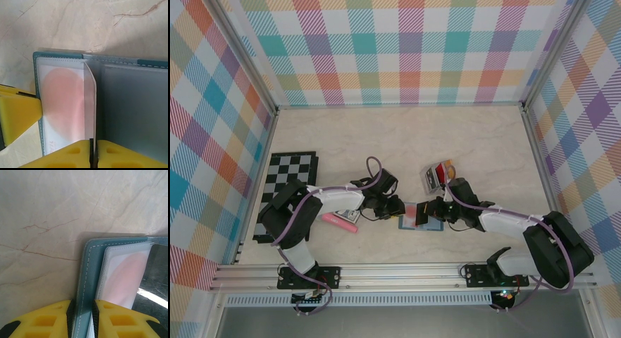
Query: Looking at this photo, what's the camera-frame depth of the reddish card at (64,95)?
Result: About 14.3 centimeters.
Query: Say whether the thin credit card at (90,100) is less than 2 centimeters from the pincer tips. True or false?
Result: False.
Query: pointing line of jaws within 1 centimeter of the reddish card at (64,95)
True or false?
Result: False.
